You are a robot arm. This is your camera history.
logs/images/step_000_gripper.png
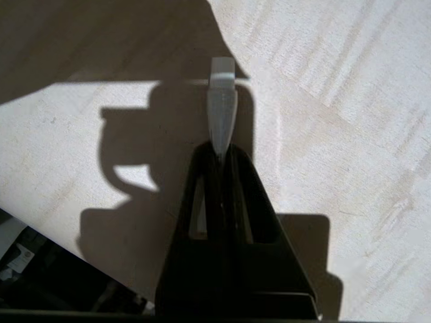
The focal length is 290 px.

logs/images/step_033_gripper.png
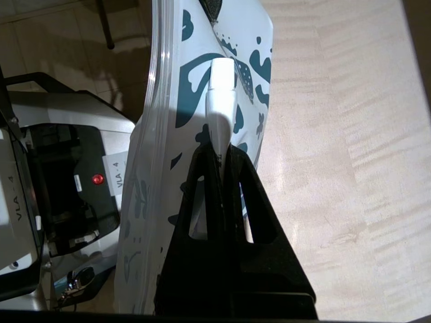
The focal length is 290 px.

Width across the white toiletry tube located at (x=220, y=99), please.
1.1 centimetres.
